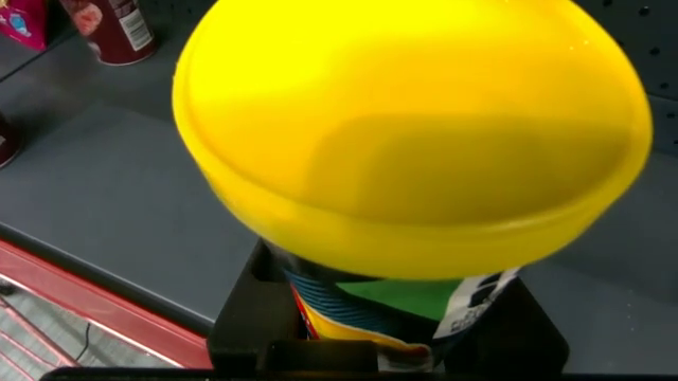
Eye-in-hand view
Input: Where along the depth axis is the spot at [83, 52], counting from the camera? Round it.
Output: 37 cm from the camera.
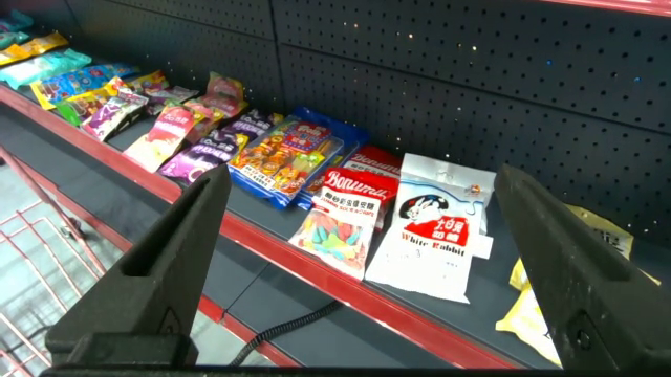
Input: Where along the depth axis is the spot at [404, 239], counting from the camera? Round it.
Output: 49 cm from the camera.
